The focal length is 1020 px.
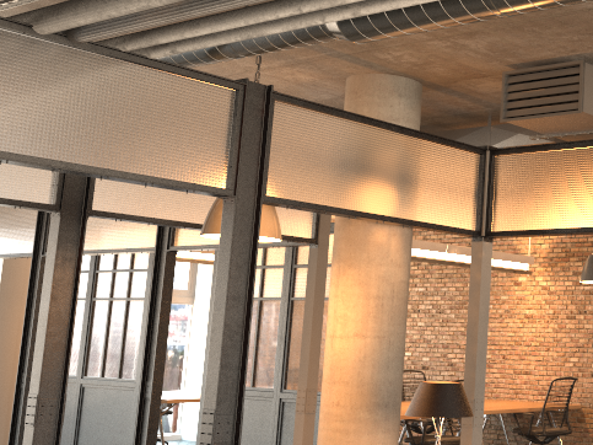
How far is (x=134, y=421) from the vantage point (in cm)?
1161

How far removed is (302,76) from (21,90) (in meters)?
2.32

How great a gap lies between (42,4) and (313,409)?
357 centimetres

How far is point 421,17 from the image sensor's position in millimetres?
4429

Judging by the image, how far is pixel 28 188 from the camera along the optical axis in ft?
22.6

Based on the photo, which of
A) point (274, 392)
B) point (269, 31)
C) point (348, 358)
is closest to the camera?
point (269, 31)

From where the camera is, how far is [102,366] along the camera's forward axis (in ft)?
40.0

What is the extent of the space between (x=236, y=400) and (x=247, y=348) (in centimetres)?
27

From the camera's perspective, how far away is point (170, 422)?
15.4 m

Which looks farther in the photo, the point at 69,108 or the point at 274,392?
the point at 274,392

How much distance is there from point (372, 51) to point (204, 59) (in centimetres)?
107

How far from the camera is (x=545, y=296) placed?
12.3m

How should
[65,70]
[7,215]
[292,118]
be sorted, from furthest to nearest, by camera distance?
[7,215]
[292,118]
[65,70]

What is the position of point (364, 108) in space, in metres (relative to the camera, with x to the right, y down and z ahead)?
(0.42, -0.73, 6.76)

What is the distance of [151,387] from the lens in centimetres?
955

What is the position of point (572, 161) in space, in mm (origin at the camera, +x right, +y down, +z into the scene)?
(1734, -388, 6499)

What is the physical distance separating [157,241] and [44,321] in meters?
2.94

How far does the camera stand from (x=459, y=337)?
13.3 m

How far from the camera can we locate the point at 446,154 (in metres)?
6.81

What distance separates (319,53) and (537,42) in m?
1.39

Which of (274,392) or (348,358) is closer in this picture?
(348,358)

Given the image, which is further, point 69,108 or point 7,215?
point 7,215

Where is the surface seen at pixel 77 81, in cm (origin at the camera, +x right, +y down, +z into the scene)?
(-94, -65, 524)
